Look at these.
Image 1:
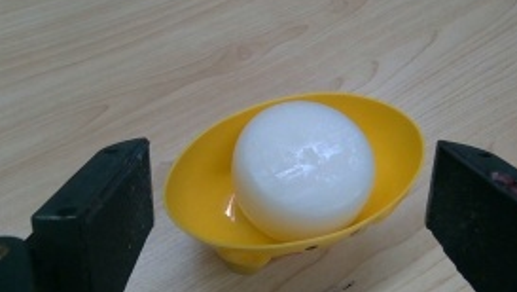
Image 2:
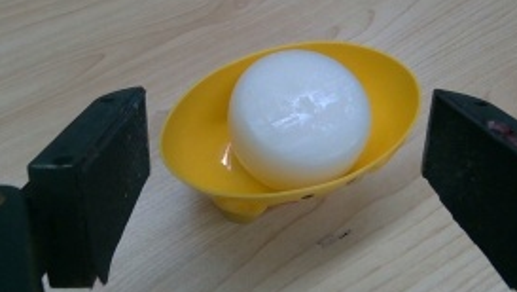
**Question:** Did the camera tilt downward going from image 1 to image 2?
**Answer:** yes

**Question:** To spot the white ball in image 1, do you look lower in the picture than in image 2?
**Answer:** yes

